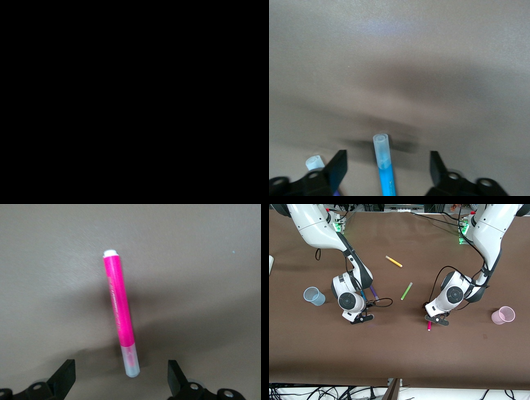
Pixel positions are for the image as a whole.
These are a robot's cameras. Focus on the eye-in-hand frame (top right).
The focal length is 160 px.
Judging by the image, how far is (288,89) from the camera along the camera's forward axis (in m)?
0.150

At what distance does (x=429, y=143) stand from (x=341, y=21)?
14.0cm

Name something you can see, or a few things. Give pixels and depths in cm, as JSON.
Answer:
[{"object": "blue marker", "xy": [384, 166], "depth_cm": 16.8}]

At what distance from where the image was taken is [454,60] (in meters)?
0.135

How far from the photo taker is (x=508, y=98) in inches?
5.67

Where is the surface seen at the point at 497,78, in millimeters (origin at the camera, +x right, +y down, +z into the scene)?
(86, -18, 138)

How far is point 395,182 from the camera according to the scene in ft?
0.608

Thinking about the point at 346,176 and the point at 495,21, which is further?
the point at 346,176

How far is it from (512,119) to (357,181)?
0.594 feet

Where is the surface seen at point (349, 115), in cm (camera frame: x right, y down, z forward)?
(-5.1, 1.7, 15.7)

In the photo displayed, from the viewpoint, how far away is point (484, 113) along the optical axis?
0.150 m

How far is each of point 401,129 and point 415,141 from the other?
0.020 m

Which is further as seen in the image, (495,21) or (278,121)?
(278,121)

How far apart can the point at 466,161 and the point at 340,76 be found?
15.6cm

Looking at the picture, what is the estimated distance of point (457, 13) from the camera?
0.122 m

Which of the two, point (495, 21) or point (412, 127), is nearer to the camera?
point (495, 21)

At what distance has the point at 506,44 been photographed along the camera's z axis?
5.06 inches

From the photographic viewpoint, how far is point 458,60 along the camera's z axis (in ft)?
0.441
